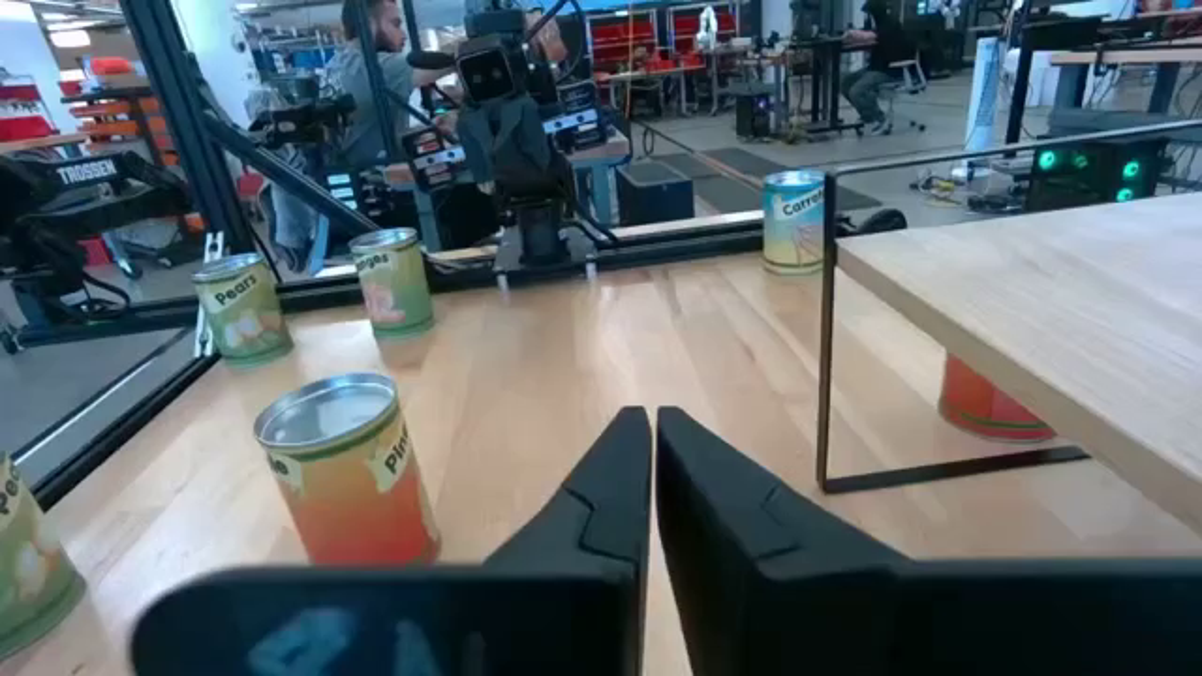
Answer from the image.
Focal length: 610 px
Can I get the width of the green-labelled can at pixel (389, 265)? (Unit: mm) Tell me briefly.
The width of the green-labelled can at pixel (389, 265) is 64 mm.
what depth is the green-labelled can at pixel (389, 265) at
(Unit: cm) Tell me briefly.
The range from the camera to the green-labelled can at pixel (389, 265) is 60.7 cm.
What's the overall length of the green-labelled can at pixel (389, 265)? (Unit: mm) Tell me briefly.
In real life, the green-labelled can at pixel (389, 265) is about 109 mm long.
